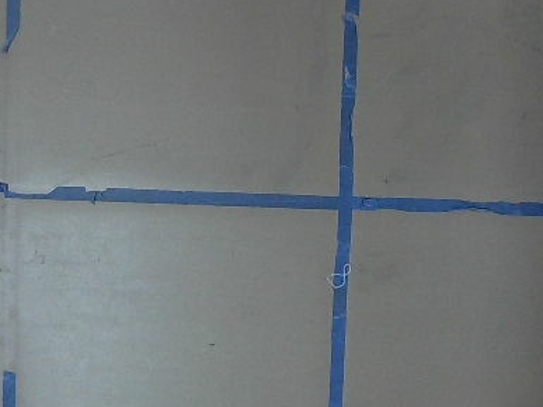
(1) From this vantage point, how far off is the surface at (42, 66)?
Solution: It's about 47 centimeters away.
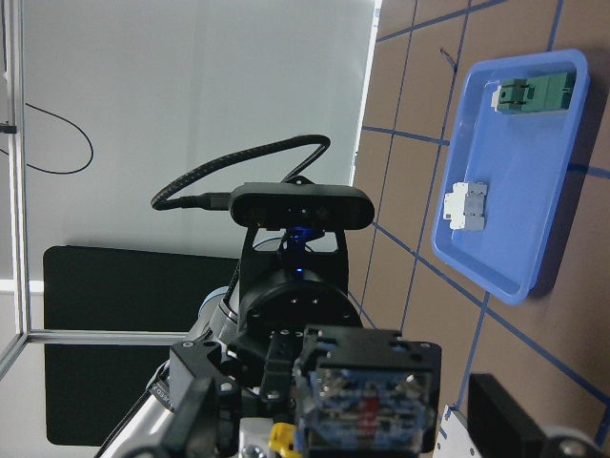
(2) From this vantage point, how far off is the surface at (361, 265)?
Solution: It's about 122 centimeters away.
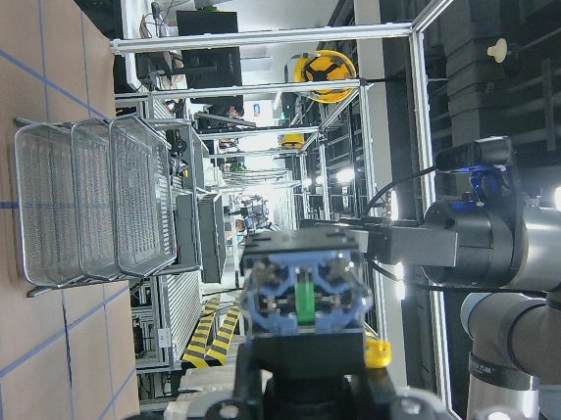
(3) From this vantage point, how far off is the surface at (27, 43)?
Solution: It's about 79 centimeters away.
